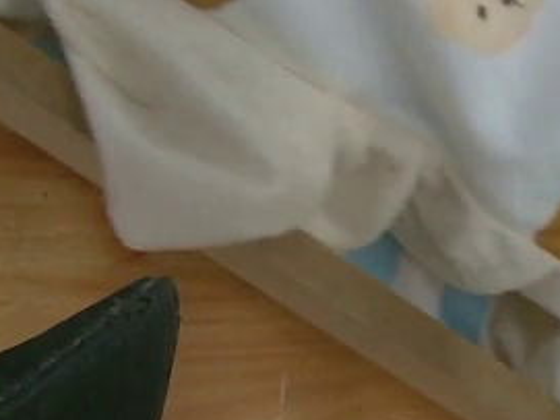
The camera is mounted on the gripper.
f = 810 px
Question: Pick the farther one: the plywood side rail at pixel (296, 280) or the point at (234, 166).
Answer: The plywood side rail at pixel (296, 280)

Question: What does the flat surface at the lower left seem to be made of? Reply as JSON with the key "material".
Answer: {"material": "wood"}

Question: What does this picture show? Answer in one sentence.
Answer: A close view of pale, soft fabric with a ruffled edge hanging over a wooden strip, with a dark gripper tip at the lower left.

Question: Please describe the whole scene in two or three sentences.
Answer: Cream and pale blue fabric fills the upper part of the view and drapes over a light wooden strip that runs diagonally across an orange-brown wood surface. A bit of blue and white striped material shows beneath the fabric, and part of a tan printed shape with dark marks is visible at the top right. A dark gripper finger reaches in from the lower left.

